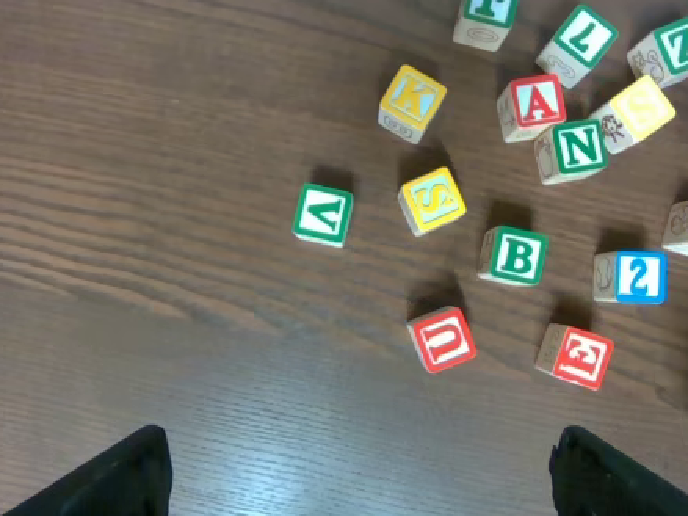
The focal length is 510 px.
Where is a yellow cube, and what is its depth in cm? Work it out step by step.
Pixel: (433, 204)
Opposite edges: (405, 213), (456, 190)
Size in pixels = sqrt((456 - 405)**2 + (213 - 190)**2) = 56 px
Physical size ~ 3.2 cm
Depth = focal length * physical size / size in pixels = 510 * 3.2 / 56 = 29.1 cm
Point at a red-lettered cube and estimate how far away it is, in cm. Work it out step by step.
Pixel: (439, 330)
Opposite edges: (432, 312), (453, 366)
Size in pixels = sqrt((453 - 432)**2 + (366 - 312)**2) = 58 px
Physical size ~ 3.3 cm
Depth = focal length * physical size / size in pixels = 510 * 3.3 / 58 = 29.0 cm
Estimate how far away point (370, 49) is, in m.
0.328
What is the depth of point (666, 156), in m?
0.327
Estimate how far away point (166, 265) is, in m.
0.323
